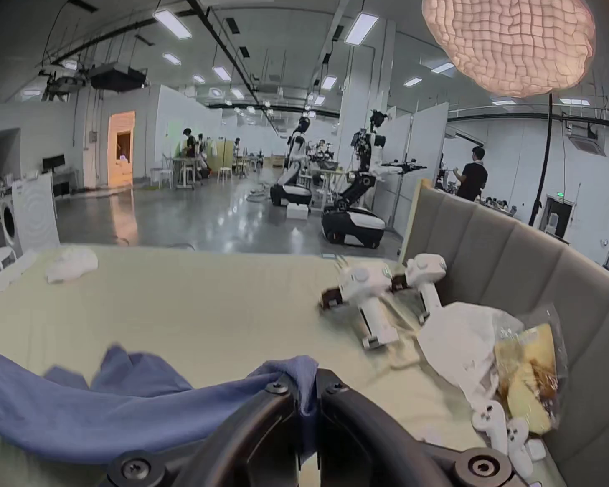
what depth is the spot at pixel 460,177 at
(Unit: meters)
3.2 meters
In terms of distance from the camera, does the spot at pixel 482,90 exceed the spot at pixel 403,166?
yes
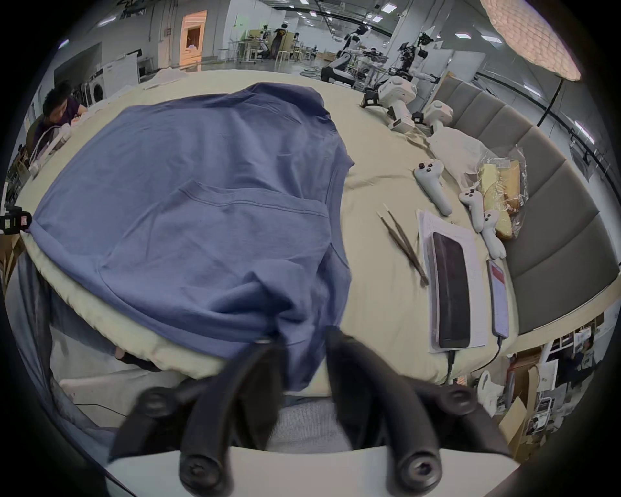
what depth is the spot at pixel 329,106 at
(Unit: meters)
0.4 meters
In terms of distance from the camera, does the spot at pixel 373,215 exceed the spot at pixel 449,218?
no
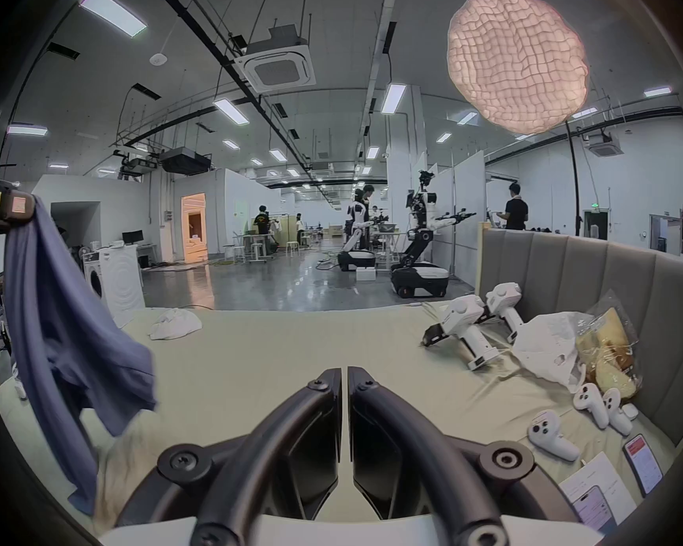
what depth is the spot at pixel 238,221 at
(Unit: meters)
6.7 meters
In terms of distance from the camera, does the spot at pixel 182,267 exceed the spot at pixel 351,260?
yes
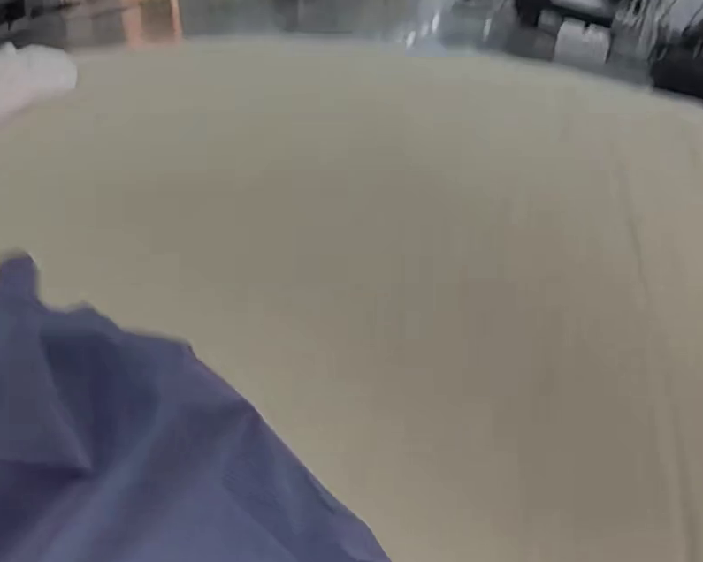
what depth is the spot at pixel 91,256 at
(Unit: meters)
0.3 meters
In terms of distance from the camera, does the spot at pixel 256,88 exceed the spot at pixel 221,278?
yes
